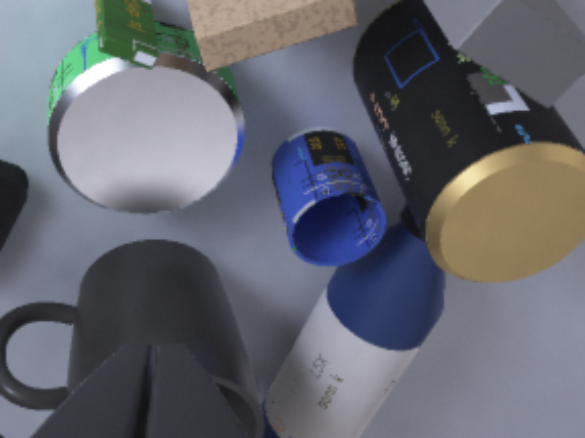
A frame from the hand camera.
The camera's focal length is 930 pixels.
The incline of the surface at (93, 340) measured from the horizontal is 85°.
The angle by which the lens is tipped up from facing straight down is 42°.
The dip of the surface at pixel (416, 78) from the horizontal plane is 90°.
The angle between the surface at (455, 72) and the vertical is 0°.
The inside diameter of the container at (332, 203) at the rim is 4 centimeters.
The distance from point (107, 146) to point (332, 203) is 13 centimeters.
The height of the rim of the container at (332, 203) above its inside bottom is 5 centimeters.
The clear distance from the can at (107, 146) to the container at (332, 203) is 3 centimeters.
